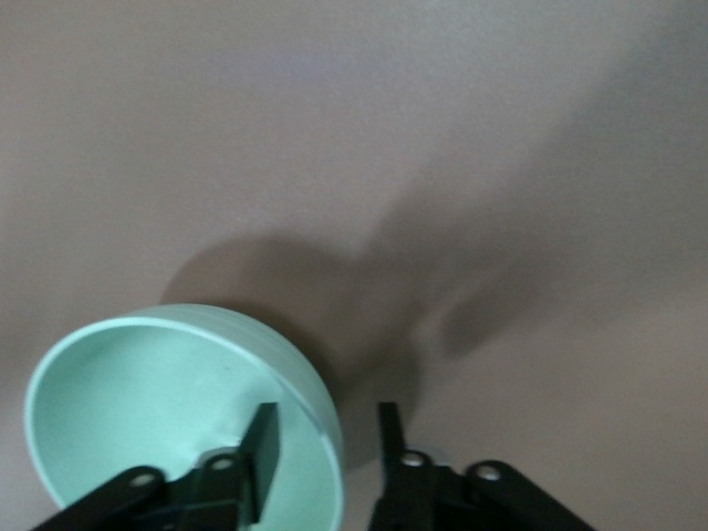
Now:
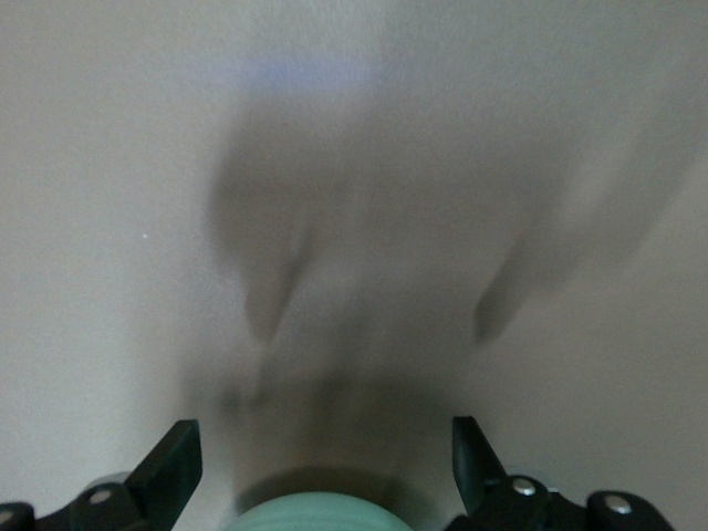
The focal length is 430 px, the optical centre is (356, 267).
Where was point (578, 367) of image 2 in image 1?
[554, 272]
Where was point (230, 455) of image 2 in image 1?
[180, 252]
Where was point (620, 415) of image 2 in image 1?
[578, 344]
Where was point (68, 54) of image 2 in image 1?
out of view
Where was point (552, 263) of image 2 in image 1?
[565, 140]
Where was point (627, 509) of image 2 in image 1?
on the gripper
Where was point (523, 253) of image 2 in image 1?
[540, 119]
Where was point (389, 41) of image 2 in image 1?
out of view
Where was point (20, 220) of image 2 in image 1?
out of view
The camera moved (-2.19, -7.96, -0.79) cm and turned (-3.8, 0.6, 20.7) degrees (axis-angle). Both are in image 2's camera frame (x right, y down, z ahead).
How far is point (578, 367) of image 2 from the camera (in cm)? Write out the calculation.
Match in image 1: (554, 272)
Lens distortion: small
Corrected for the turn = (554, 272) rotated by (3.8, -0.6, -20.7) degrees = (534, 174)
Shift in y = 174 - 367 = -193 px
Pixels from centre = 174 - 267 = -93 px
Depth = (focal length * move down - pixels from centre * move ahead) / shift = (430 * (-7.96) - (-93) * (-0.79)) / (-193) = (-3422.8 - 73.47) / (-193) = -3496.27 / (-193) = 18.1 cm
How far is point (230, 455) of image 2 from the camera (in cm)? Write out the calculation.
Match in image 1: (180, 252)
Lens distortion: small
Corrected for the turn = (180, 252) rotated by (3.8, -0.6, -20.7) degrees = (176, 288)
Shift in y = 288 - 455 = -167 px
Pixels from centre = 288 - 267 = 21 px
Depth = (focal length * move down - pixels from centre * move ahead) / shift = (430 * (-7.96) - 21 * (-0.79)) / (-167) = (-3422.8 - (-16.59)) / (-167) = -3406.21 / (-167) = 20.4 cm
